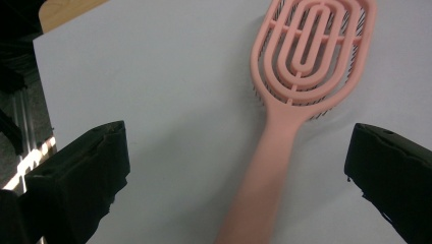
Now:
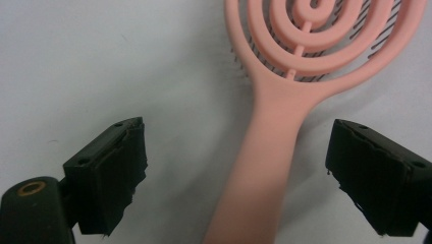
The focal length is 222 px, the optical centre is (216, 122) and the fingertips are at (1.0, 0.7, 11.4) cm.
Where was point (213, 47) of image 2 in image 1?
[241, 87]
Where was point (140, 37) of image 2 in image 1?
[193, 81]
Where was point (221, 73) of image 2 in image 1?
[246, 104]
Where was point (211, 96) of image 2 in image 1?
[238, 118]
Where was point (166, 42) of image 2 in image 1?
[211, 84]
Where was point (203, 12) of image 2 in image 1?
[235, 66]
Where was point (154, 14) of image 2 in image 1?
[204, 68]
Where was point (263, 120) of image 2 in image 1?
[270, 131]
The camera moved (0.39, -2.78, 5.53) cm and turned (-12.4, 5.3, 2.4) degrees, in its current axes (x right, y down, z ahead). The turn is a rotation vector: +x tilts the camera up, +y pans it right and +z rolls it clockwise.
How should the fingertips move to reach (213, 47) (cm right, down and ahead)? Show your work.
Same point in image 1: (241, 87)
Lens distortion: small
With the camera's turn undone = (241, 87) rotated by (12.4, -5.3, -2.4) degrees = (219, 35)
Parallax in y = 35 - 47 = -12 px
Pixels from centre = 35 - 122 = -87 px
Depth = (focal length × move down - pixels from centre × move ahead) / parallax = (222 × (-2.78) - (-87) × 5.53) / (-12) = (-617.16 - (-481.11)) / (-12) = -136.05 / (-12) = 11.3 cm
Right of the camera = (x - centre x) × depth / focal length = (213 - 216) × 11.3 / 222 = -0.2 cm
Down from the camera = (y - centre y) × depth / focal length = (47 - 122) × 11.3 / 222 = -3.8 cm
Offset = (right, down, depth) - fingertips = (-0.2, -3.8, 11.3) - (1.0, 0.7, 11.4) = (-1.2, -4.5, -0.1) cm
If I closed now, would that point be between the fingertips? no
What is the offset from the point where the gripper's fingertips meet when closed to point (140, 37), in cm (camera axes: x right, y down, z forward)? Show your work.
Same point in image 1: (193, 81)
Lens distortion: small
With the camera's turn undone = (193, 81) rotated by (12.4, -5.3, -2.4) degrees = (167, 29)
Parallax in x = 167 - 140 = 27 px
Pixels from centre = 167 - 216 = -49 px
Depth = (focal length × move right - pixels from centre × move ahead) / parallax = (222 × 0.39 - (-49) × 5.53) / 27 = (86.58 - (-270.97)) / 27 = 357.55 / 27 = 13.2 cm
Right of the camera = (x - centre x) × depth / focal length = (140 - 216) × 13.2 / 222 = -4.5 cm
Down from the camera = (y - centre y) × depth / focal length = (37 - 122) × 13.2 / 222 = -5.1 cm
Offset = (right, down, depth) - fingertips = (-4.5, -5.1, 13.2) - (1.0, 0.7, 11.4) = (-5.5, -5.8, 1.8) cm
If I closed now, would that point be between the fingertips? no
